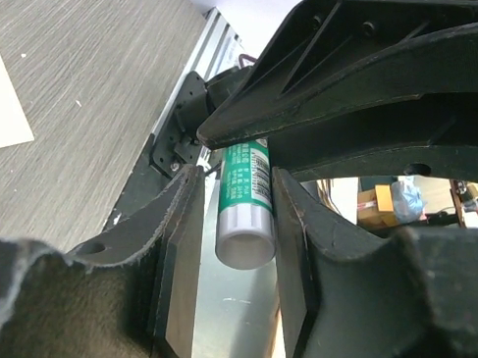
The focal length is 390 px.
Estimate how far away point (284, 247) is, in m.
0.09
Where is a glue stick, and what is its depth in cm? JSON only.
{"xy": [245, 236], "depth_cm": 11.8}
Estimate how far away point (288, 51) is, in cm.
17.0
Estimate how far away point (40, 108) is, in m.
0.39
